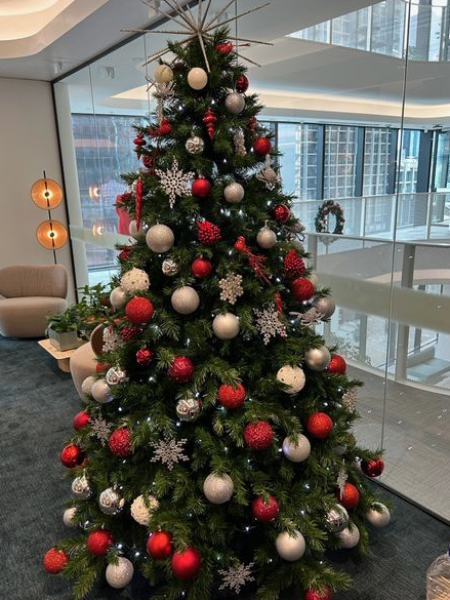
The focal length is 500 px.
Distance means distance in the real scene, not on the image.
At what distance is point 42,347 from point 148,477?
11.1 feet

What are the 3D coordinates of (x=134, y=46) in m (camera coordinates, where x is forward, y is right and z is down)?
(4.62, -0.83, -2.33)

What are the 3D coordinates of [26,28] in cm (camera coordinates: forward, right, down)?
(543, -216, -294)

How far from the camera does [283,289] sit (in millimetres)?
2087

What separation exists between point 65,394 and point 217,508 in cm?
265

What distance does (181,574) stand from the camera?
1.78 metres

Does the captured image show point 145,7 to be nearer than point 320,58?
No

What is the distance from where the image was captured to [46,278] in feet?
19.7

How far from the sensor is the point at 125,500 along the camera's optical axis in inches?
80.2

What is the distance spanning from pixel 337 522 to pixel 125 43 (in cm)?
448

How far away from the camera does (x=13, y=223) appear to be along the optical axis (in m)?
6.83

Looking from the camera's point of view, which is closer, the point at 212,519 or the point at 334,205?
the point at 212,519

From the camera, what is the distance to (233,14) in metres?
3.52

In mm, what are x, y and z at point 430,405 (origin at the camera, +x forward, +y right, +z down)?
(2903, 1196, 616)

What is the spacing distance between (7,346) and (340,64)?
4611 millimetres

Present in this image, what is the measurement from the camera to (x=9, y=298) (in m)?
5.97

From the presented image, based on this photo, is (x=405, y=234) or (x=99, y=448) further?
(x=405, y=234)

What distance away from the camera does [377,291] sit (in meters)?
2.92

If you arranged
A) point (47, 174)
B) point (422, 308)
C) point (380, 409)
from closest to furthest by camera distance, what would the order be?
point (422, 308), point (380, 409), point (47, 174)

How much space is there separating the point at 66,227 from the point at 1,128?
150 cm

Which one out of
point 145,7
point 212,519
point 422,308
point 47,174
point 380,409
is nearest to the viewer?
point 212,519

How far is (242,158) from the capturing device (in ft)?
6.48

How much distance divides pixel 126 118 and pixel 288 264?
368 cm
